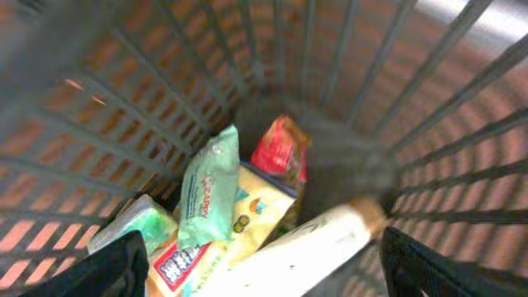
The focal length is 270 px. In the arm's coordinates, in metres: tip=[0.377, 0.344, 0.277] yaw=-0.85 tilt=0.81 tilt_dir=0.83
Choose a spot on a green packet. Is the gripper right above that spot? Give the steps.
Green packet: at (208, 194)
Spot straight below the gripper: (285, 244)
Offset right in the image ~ -0.079 m
Offset up in the image ~ 0.049 m
Image right, in the arm's axes = (cos(yaw), sin(yaw)) = (cos(-0.85), sin(-0.85)) = (0.660, -0.751)
Image up, in the arm's axes = (-sin(yaw), cos(yaw)) = (0.751, 0.660)
Move = offset right * image right + offset up * image up = -0.079 * (0.660, -0.751) + 0.049 * (0.751, 0.660) = (-0.015, 0.092) m
Goal = tip + move = (0.377, 0.344) + (-0.015, 0.092) = (0.362, 0.436) m
Length of the move = sqrt((-0.015)**2 + 0.092**2) = 0.093 m
Lined up (within 0.02 m)? 0.093 >= 0.02, so no
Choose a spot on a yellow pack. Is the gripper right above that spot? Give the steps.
Yellow pack: at (260, 207)
Spot straight below the gripper: (285, 244)
Offset right in the image ~ -0.027 m
Offset up in the image ~ 0.039 m
Image right, in the arm's axes = (cos(yaw), sin(yaw)) = (cos(-0.85), sin(-0.85)) = (0.660, -0.751)
Image up, in the arm's axes = (-sin(yaw), cos(yaw)) = (0.751, 0.660)
Move = offset right * image right + offset up * image up = -0.027 * (0.660, -0.751) + 0.039 * (0.751, 0.660) = (0.011, 0.046) m
Goal = tip + move = (0.377, 0.344) + (0.011, 0.046) = (0.388, 0.390) m
Length of the move = sqrt(0.011**2 + 0.046**2) = 0.047 m
Lined up (within 0.02 m)? 0.047 >= 0.02, so no
